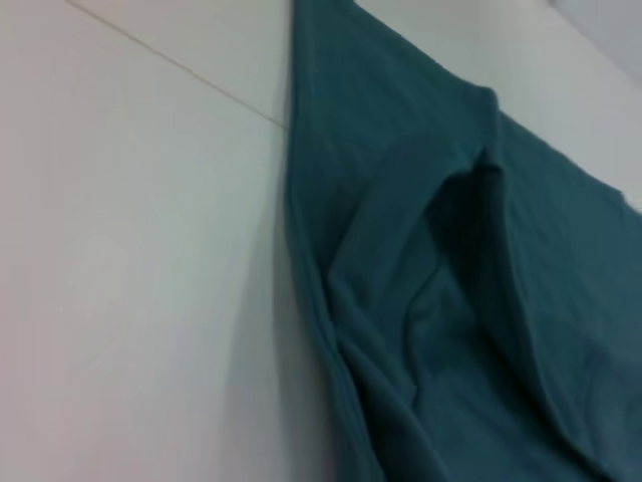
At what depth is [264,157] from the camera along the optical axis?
293 mm

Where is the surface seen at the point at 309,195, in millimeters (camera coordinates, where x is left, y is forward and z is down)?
(2, 297, -24)

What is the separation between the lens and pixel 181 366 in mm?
205

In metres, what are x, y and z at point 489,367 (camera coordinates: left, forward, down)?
(-0.088, 0.310, 0.062)

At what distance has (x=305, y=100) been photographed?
339mm

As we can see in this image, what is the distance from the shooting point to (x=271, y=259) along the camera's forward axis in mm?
259

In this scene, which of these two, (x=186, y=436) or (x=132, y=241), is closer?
(x=186, y=436)

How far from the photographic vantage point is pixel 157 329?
207mm

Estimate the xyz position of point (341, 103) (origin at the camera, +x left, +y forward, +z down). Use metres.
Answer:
(-0.016, 0.361, -0.083)

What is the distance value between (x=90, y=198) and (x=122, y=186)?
0.015 meters

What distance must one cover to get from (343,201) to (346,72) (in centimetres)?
11.3

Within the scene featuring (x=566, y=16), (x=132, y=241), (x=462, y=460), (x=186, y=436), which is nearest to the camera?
(x=186, y=436)

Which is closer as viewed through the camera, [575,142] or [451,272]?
[451,272]

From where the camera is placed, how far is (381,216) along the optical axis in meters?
0.305

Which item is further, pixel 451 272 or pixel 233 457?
pixel 451 272

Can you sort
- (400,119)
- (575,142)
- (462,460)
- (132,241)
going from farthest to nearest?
(575,142), (400,119), (462,460), (132,241)

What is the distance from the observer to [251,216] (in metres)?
0.265

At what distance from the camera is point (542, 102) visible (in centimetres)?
61.0

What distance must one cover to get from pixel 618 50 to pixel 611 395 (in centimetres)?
71.5

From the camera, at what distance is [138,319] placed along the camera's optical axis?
0.204 metres

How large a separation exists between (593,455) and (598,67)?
0.671m

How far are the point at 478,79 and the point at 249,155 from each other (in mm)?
320

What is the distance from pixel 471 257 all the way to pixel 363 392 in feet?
0.412
